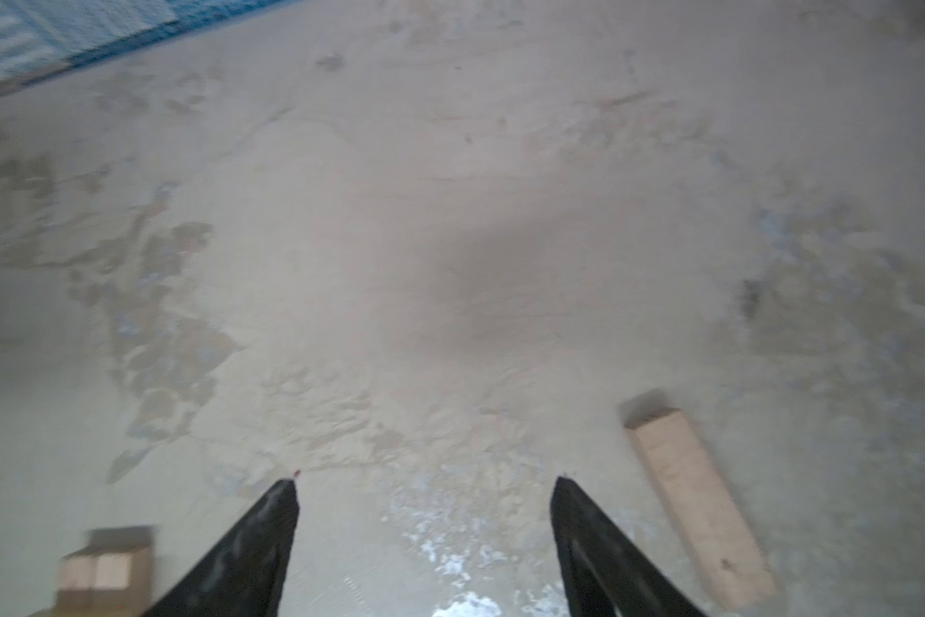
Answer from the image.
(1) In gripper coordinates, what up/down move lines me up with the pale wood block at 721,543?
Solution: It's 6.8 centimetres down in the gripper's frame.
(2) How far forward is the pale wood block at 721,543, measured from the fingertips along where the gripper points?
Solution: The pale wood block at 721,543: 2.9 centimetres.
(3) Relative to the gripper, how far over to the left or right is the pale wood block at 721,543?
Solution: About 13.1 centimetres to the right.
